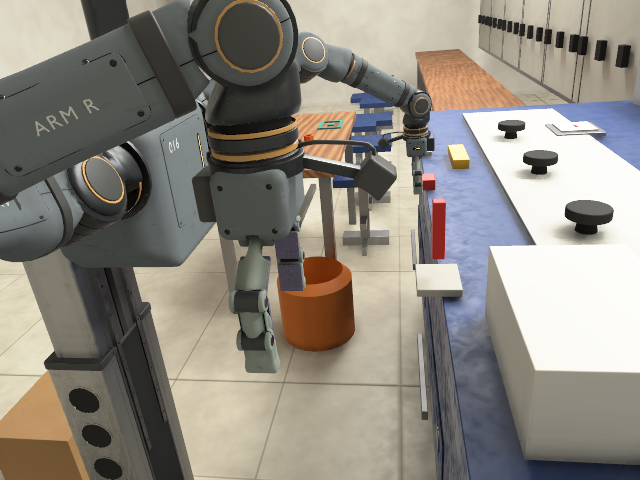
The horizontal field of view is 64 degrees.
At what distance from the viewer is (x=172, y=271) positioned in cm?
328.1

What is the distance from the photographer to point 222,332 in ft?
8.55

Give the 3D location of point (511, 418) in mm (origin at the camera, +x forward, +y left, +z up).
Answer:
(648, -243, -227)

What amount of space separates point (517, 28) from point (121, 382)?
4.81 m

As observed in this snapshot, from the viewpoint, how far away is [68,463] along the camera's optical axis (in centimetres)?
167.6

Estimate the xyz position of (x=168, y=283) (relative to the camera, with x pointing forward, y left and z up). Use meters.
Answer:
(3.137, 0.931, -0.267)

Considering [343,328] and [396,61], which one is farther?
[396,61]

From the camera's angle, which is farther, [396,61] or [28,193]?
[396,61]

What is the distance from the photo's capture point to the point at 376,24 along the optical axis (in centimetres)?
752.7

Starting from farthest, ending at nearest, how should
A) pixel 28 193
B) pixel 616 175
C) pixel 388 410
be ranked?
pixel 388 410 > pixel 616 175 > pixel 28 193

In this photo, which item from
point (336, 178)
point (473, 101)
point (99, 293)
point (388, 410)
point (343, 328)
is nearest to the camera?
point (99, 293)

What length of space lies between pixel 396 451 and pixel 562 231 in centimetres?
110.6

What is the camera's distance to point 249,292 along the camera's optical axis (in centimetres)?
34.1

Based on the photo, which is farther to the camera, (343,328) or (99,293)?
(343,328)

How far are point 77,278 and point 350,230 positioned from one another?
2.87 metres

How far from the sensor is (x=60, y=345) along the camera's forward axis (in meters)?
0.90

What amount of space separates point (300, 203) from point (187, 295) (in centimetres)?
272.0

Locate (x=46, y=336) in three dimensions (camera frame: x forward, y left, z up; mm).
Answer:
(2709, 1452, -512)

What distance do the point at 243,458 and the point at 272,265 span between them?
4.986 feet

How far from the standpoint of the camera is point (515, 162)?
1.53 metres

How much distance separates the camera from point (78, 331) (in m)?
0.88

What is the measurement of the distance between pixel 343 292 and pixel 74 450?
121.4cm

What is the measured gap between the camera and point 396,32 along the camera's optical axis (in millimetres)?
7536
